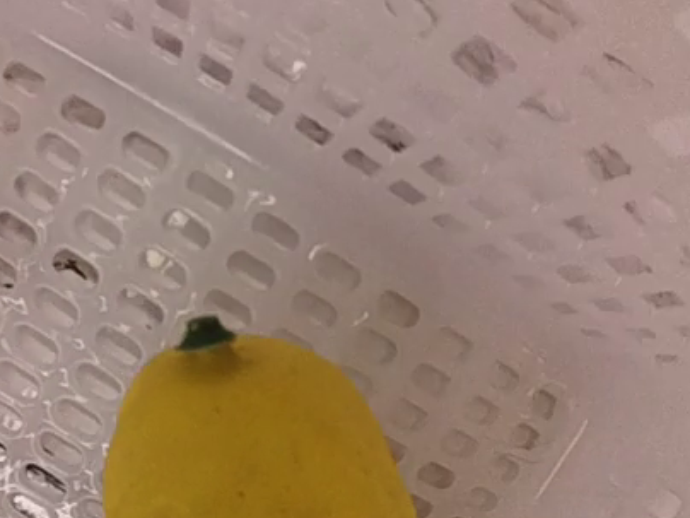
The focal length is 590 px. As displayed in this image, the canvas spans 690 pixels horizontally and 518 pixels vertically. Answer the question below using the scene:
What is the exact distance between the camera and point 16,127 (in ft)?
0.357

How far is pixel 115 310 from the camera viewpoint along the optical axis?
117 millimetres

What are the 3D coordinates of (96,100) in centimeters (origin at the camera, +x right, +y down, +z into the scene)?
(-5.1, -3.4, 11.1)

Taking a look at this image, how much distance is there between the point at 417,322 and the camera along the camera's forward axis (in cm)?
12.8

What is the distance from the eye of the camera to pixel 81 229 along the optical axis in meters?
0.114

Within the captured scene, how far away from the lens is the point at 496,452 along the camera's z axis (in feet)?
0.443

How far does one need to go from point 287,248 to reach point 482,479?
0.074 m

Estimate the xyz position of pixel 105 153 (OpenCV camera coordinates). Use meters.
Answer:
(-0.049, -0.022, 0.113)

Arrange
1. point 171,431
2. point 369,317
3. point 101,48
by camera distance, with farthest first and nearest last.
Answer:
1. point 369,317
2. point 101,48
3. point 171,431

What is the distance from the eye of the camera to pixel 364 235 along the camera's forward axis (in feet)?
0.406

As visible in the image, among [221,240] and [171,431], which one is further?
[221,240]

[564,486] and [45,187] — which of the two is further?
[564,486]

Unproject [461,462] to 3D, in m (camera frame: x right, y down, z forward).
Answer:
(0.029, 0.048, 0.134)

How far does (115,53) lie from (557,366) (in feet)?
0.395

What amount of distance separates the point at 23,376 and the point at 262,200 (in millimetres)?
66

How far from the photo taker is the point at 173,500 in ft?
0.206

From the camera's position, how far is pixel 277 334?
0.406 feet

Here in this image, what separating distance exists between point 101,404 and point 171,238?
0.040 meters

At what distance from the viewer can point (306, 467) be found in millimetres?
67

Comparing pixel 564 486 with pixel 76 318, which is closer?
pixel 76 318

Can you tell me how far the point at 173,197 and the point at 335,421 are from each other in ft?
0.213

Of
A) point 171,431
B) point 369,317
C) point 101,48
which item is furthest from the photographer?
point 369,317
